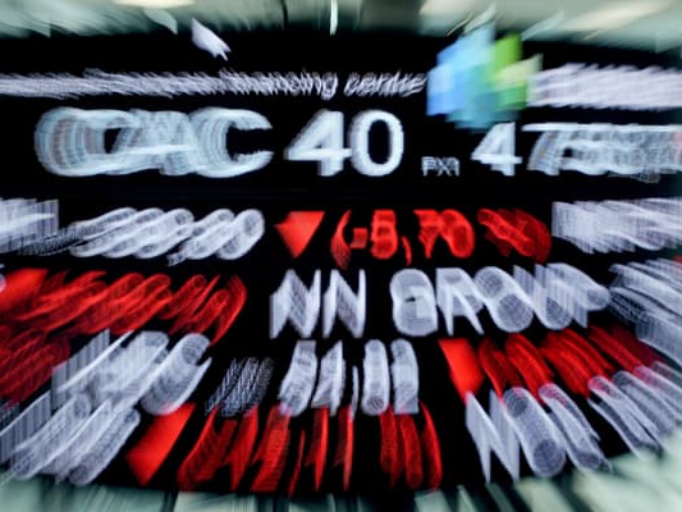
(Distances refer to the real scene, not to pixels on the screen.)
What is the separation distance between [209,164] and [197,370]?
82 cm

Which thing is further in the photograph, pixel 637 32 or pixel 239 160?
pixel 637 32

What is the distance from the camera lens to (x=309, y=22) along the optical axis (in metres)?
2.81

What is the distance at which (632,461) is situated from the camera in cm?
314

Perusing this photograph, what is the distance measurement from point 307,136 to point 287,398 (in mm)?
1049

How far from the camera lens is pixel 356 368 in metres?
2.82

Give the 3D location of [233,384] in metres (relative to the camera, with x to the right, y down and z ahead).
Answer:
(-0.43, 0.51, 2.76)

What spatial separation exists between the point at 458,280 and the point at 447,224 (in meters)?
0.24

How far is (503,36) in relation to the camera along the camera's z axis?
2.97 m

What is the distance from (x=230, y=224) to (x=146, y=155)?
0.43 m

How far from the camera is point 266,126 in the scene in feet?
9.02

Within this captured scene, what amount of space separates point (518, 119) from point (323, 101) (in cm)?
84

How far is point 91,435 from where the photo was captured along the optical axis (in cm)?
273

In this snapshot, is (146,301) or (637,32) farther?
(637,32)

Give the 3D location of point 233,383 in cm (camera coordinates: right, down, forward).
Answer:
(-43, 51, 276)

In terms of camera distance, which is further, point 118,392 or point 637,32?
point 637,32

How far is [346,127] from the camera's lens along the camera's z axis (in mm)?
2776

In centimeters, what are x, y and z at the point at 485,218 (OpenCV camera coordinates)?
(59, -16, 292)

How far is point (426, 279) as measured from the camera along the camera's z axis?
2.88 meters

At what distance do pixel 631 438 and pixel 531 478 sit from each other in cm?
54

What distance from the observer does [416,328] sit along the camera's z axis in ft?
9.43
